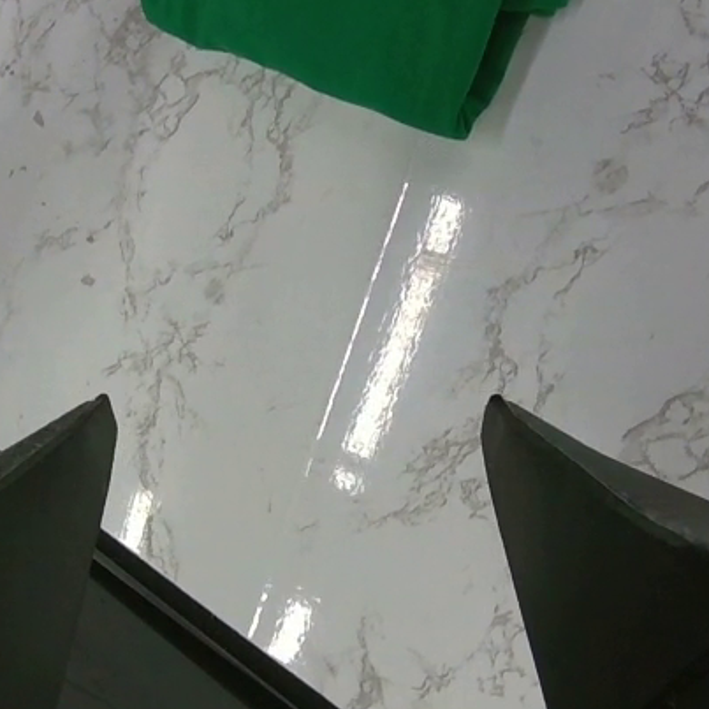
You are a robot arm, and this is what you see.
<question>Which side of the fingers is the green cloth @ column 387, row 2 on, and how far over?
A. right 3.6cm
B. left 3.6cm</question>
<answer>A</answer>
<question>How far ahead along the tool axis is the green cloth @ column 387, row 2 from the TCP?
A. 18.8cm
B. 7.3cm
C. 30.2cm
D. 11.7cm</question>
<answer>A</answer>
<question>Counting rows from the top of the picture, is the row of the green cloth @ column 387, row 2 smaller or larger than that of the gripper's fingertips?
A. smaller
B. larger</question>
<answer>A</answer>
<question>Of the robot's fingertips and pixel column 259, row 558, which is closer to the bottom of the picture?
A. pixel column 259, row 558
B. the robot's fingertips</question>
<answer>A</answer>
